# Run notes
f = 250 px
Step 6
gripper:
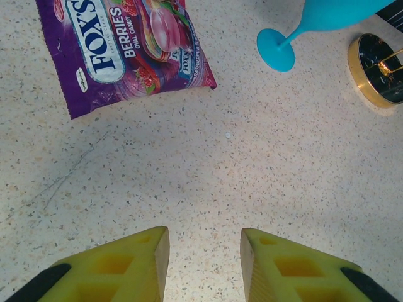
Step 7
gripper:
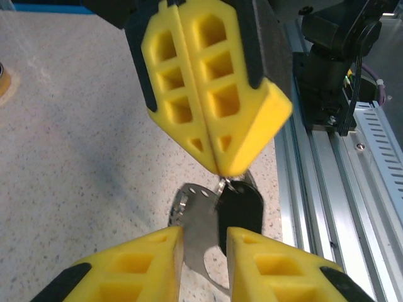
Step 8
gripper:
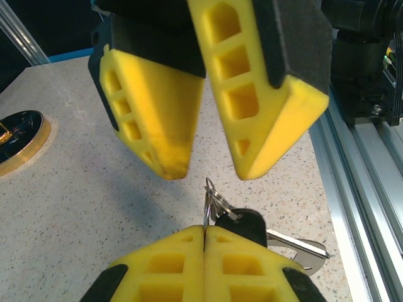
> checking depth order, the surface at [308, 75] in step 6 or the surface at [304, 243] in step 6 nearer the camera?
the surface at [304, 243] in step 6
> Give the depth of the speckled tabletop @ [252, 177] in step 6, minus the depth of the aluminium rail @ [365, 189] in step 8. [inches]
2.1 inches
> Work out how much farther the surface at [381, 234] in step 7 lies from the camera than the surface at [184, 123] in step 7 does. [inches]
around 6.2 inches
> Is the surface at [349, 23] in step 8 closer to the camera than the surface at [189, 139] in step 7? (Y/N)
N
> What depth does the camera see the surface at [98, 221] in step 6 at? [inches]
around 8.7 inches
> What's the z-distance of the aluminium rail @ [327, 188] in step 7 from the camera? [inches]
around 11.3 inches
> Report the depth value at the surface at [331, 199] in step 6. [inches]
around 14.0 inches
